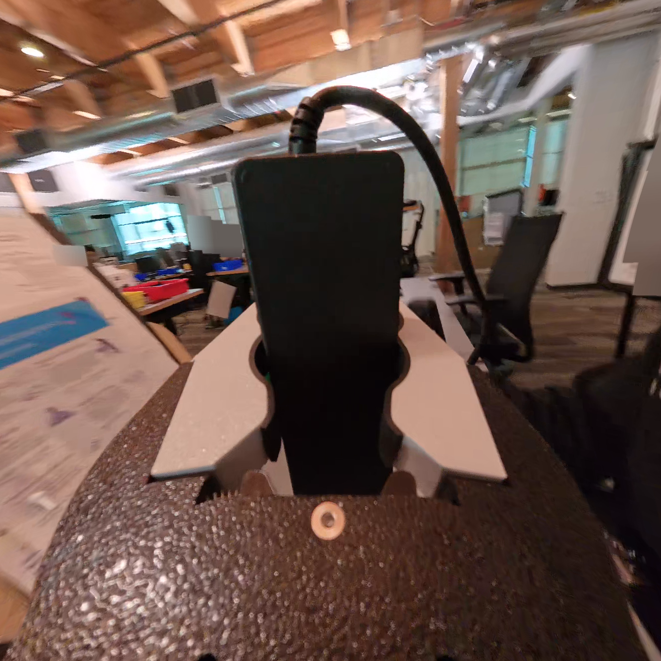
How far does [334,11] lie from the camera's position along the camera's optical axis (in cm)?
296.3

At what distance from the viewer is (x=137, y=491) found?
2.27 inches

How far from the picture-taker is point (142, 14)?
2.934 m

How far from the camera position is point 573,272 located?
137.18 inches

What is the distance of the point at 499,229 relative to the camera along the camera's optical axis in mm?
1733

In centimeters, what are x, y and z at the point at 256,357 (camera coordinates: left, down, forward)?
(2.6, 0.9, 9.8)

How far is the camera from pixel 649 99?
9.100ft

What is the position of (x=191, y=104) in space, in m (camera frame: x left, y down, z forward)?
(1.638, -2.661, 3.270)

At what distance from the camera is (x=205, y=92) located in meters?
3.198

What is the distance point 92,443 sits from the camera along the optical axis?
1.125ft

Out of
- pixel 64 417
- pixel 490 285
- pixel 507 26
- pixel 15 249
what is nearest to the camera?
pixel 64 417

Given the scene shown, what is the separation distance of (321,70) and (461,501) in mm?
4146

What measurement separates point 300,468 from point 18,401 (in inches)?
15.21

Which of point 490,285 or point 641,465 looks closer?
point 641,465

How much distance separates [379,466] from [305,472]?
0.103ft

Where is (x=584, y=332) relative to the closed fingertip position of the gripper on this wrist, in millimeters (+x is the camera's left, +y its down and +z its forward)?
(-2210, 28, 2264)

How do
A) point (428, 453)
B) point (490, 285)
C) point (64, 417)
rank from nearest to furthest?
point (428, 453)
point (64, 417)
point (490, 285)

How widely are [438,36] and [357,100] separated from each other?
4085 millimetres

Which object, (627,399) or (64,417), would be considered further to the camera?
(627,399)

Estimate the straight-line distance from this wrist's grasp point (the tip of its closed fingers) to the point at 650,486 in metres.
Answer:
0.473

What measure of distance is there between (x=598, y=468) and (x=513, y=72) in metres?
4.740

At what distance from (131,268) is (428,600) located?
5.529 m

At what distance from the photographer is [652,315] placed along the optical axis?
8.369 ft

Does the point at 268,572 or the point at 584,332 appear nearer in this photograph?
the point at 268,572

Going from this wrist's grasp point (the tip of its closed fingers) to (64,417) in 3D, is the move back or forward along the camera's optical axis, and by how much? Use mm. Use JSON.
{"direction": "forward", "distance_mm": 181}

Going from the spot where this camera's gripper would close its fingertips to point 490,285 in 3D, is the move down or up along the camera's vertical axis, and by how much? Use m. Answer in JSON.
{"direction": "up", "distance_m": 0.225}

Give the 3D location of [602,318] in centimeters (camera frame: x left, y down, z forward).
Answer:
(-259.3, -11.6, 263.9)
